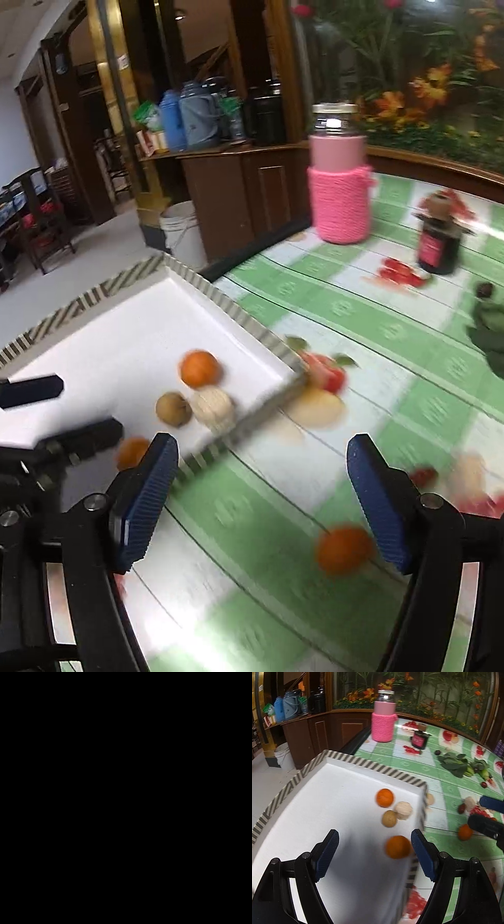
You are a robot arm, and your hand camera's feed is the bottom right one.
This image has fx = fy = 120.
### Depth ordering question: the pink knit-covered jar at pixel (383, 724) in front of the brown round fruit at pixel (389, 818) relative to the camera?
no

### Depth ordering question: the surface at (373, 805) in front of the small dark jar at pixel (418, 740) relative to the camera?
yes

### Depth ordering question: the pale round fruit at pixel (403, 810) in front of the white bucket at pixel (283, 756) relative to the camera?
yes

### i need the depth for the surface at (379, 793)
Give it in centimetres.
19.4 centimetres

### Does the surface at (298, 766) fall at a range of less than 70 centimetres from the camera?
no

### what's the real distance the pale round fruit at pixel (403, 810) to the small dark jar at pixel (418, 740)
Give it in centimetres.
29.9 centimetres

